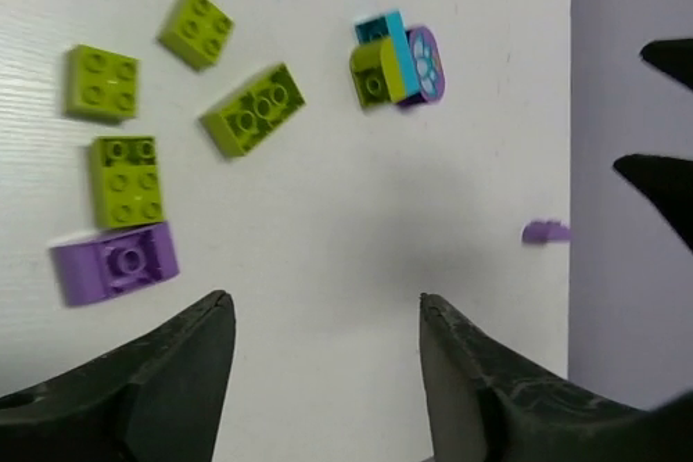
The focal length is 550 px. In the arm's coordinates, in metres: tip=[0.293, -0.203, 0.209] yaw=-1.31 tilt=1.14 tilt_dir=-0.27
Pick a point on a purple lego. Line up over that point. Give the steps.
Purple lego: at (107, 267)
Going straight down, the gripper lands at: (67, 280)
Gap right in the image ≈ 0.017 m
Gap up in the image ≈ 0.006 m
Image right, in the arm's axes = (cos(yaw), sin(yaw)) = (cos(-1.31), sin(-1.31)) = (0.258, -0.966)
Image up, in the arm's axes = (-sin(yaw), cos(yaw)) = (0.966, 0.258)
Move = gap right × image right + gap up × image up = 0.017 × (0.258, -0.966) + 0.006 × (0.966, 0.258) = (0.010, -0.015) m
Target = tip + move = (0.293, -0.203) + (0.010, -0.015) = (0.303, -0.218) m
Distance to move = √(0.010² + (-0.015)²) = 0.018 m
Lined up before the move (within 0.02 m)? 0.018 < 0.02, so yes
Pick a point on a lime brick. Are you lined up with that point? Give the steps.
Lime brick: at (125, 182)
Going straight down, the gripper lands at: (67, 280)
Gap right in the image ≈ 0.024 m
Gap up in the image ≈ 0.051 m
Image right, in the arm's axes = (cos(yaw), sin(yaw)) = (cos(-1.31), sin(-1.31)) = (0.258, -0.966)
Image up, in the arm's axes = (-sin(yaw), cos(yaw)) = (0.966, 0.258)
Move = gap right × image right + gap up × image up = 0.024 × (0.258, -0.966) + 0.051 × (0.966, 0.258) = (0.055, -0.010) m
Target = tip + move = (0.293, -0.203) + (0.055, -0.010) = (0.348, -0.213) m
Distance to move = √(0.055² + (-0.010)²) = 0.056 m
Lined up (within 0.02 m)? 0.056 ≥ 0.02, so no
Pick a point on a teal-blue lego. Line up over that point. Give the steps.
Teal-blue lego: at (387, 24)
Going straight down, the gripper lands at: (67, 280)
Gap right in the image ≈ 0.216 m
Gap up in the image ≈ 0.188 m
Image right, in the arm's axes = (cos(yaw), sin(yaw)) = (cos(-1.31), sin(-1.31)) = (0.258, -0.966)
Image up, in the arm's axes = (-sin(yaw), cos(yaw)) = (0.966, 0.258)
Move = gap right × image right + gap up × image up = 0.216 × (0.258, -0.966) + 0.188 × (0.966, 0.258) = (0.237, -0.160) m
Target = tip + move = (0.293, -0.203) + (0.237, -0.160) = (0.530, -0.363) m
Distance to move = √(0.237² + (-0.160)²) = 0.286 m
Lined up before the move (within 0.02 m)? 0.286 ≥ 0.02, so no
